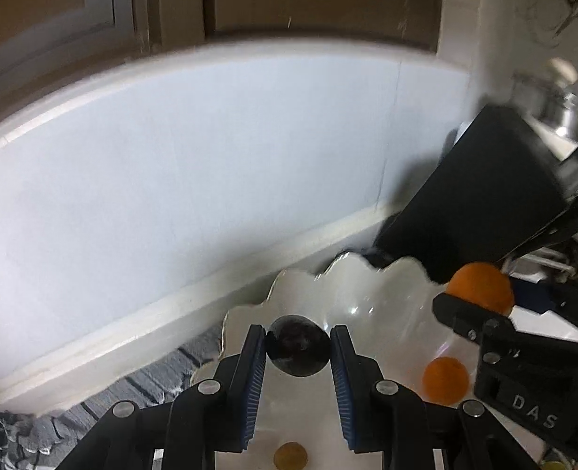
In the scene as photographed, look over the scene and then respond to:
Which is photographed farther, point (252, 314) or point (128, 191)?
point (252, 314)

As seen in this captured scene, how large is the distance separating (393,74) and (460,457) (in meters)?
0.31

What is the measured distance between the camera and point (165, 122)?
16.8 centimetres

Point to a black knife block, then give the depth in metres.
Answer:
[484, 189], 0.206 metres

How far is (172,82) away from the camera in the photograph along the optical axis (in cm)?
15.6

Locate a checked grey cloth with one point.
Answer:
(65, 433)

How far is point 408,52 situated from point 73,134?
1.162ft

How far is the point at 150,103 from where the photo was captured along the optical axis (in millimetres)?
155

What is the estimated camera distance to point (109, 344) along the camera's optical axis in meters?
0.22

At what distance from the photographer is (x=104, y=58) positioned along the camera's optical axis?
0.20m

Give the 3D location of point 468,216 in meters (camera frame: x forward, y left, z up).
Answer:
(0.230, -0.164, 0.020)

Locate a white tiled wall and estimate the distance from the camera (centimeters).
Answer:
[159,174], 18.7 centimeters

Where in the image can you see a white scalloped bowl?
(348, 288)

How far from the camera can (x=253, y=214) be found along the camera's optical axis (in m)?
0.26

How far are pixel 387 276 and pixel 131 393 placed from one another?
0.28 meters

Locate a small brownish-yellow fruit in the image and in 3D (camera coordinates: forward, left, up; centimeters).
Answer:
[290,457], at (16.8, 0.0, -16.4)

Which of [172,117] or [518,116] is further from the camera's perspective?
[518,116]

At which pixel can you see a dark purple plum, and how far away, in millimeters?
[298,345], 108 millimeters

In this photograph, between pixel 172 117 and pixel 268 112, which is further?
pixel 268 112

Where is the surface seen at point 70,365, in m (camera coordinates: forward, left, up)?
(0.199, 0.215, -0.120)

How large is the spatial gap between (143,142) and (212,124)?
0.163 ft

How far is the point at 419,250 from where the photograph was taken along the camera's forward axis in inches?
11.79

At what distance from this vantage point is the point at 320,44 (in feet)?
0.73
